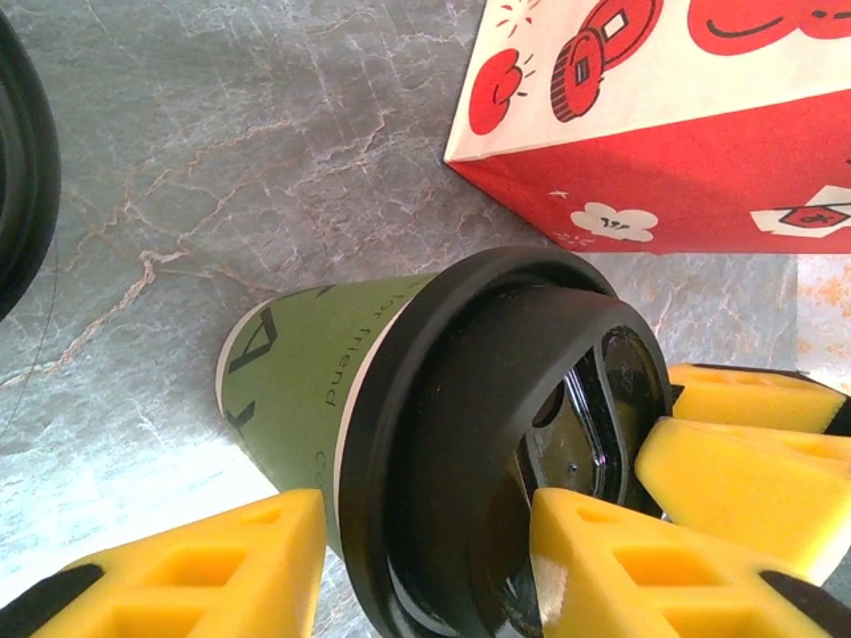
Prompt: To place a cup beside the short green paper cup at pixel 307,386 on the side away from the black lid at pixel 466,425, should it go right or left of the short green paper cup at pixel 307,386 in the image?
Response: left

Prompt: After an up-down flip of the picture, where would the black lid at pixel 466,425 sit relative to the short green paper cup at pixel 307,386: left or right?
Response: right

